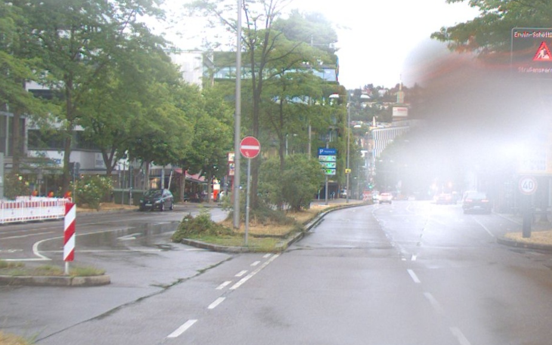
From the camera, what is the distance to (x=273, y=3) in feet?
127

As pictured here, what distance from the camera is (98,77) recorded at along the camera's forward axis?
64.6 metres

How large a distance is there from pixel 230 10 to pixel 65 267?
20.4 metres

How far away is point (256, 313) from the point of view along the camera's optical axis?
1317 centimetres

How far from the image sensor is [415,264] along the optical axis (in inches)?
856

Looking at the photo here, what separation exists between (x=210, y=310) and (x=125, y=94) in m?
49.6

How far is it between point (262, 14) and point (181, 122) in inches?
1533

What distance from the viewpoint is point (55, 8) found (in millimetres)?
55994

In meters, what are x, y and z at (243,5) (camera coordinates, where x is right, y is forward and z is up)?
(-1.20, 36.72, 5.98)

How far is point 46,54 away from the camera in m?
53.1

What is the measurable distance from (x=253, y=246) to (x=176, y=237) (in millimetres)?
5554

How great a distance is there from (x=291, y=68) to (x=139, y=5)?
22.6m

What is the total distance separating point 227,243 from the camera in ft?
91.5

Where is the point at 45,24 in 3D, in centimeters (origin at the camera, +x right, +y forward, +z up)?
(-1216, 5307, 751)

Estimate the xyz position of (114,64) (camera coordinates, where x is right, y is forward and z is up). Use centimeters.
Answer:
(-961, 5947, 616)

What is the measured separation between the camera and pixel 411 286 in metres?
16.8

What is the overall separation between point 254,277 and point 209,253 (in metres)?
7.44

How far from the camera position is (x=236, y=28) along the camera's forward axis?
128ft
